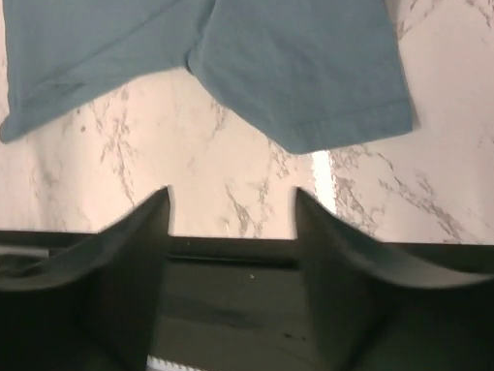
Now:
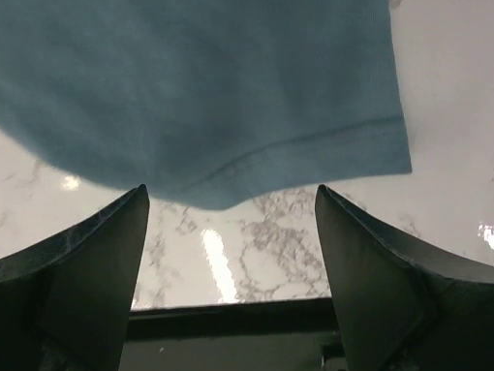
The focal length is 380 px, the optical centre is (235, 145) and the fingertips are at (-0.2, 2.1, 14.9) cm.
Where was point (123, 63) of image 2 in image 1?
[263, 62]
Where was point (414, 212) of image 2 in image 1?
[424, 169]
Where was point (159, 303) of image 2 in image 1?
[258, 234]
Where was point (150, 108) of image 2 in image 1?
[271, 83]
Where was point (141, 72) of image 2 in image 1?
[270, 67]
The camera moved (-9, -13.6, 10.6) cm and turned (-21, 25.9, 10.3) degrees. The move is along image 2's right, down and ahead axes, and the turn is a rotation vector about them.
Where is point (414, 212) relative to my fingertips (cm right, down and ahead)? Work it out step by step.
Match in image 1: (424, 169)
Lens distortion: small
Without the rotation = (424, 169) rotated by (21, -25.9, -10.3) degrees = (231, 12)
Disparity in y = 12 - 212 = -200 px
Pixels from centre = 12 - 145 = -133 px
Depth = (focal length * move down - pixels from centre * move ahead) / disparity = (380 * (-13.6) - (-133) * 10.6) / (-200) = (-5168 - (-1409.8)) / (-200) = -3758.2 / (-200) = 18.8 cm
Right of the camera = (x - centre x) * depth / focal length = (414 - 235) * 18.8 / 380 = 8.9 cm
Down from the camera = (y - centre y) * depth / focal length = (212 - 145) * 18.8 / 380 = 3.3 cm
Offset = (right, down, depth) - fingertips = (8.9, 3.3, 18.8) - (-0.2, 2.1, 14.9) = (9.1, 1.2, 3.9) cm
If I closed now, would that point be between the fingertips? no
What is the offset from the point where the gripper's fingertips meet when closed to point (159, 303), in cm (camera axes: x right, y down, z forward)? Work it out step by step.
Match in image 1: (258, 234)
Lens distortion: small
Without the rotation = (258, 234) rotated by (21, -25.9, -10.3) degrees = (82, 103)
Disparity in y = 103 - 303 = -200 px
Pixels from centre = 103 - 145 = -42 px
Depth = (focal length * move down - pixels from centre * move ahead) / disparity = (380 * (-13.6) - (-42) * 10.6) / (-200) = (-5168 - (-445.2)) / (-200) = -4722.8 / (-200) = 23.6 cm
Right of the camera = (x - centre x) * depth / focal length = (159 - 235) * 23.6 / 380 = -4.7 cm
Down from the camera = (y - centre y) * depth / focal length = (303 - 145) * 23.6 / 380 = 9.8 cm
Offset = (right, down, depth) - fingertips = (-4.7, 9.8, 23.6) - (-0.2, 2.1, 14.9) = (-4.5, 7.7, 8.7) cm
If I closed now, would that point be between the fingertips? no
